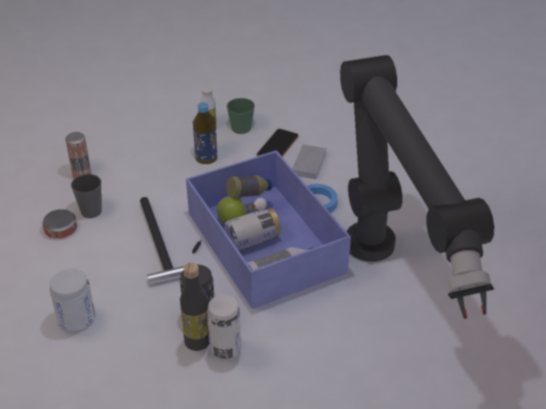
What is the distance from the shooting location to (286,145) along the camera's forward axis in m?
2.47

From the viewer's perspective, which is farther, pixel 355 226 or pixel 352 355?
pixel 355 226

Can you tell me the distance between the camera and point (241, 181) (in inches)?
85.11

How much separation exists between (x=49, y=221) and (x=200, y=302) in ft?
1.91

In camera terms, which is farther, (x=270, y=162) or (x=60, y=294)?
(x=270, y=162)

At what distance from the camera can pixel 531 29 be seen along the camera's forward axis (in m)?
3.00

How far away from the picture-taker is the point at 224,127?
8.386ft

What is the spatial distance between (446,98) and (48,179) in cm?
123.1

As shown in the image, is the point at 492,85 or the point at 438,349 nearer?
the point at 438,349

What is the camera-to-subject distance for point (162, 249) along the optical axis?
211.7 cm

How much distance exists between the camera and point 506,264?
2.11 metres

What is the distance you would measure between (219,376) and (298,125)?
3.134 feet

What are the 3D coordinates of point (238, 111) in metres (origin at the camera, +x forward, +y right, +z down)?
(2.548, -0.103, -0.278)

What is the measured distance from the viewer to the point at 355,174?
2384mm

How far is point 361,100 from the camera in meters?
1.94

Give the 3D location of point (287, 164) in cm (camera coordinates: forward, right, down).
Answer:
(222.1, 3.7, -10.3)

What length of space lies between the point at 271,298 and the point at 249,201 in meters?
0.37

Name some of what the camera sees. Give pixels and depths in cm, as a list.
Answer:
- cup (88, 194): 217.8 cm
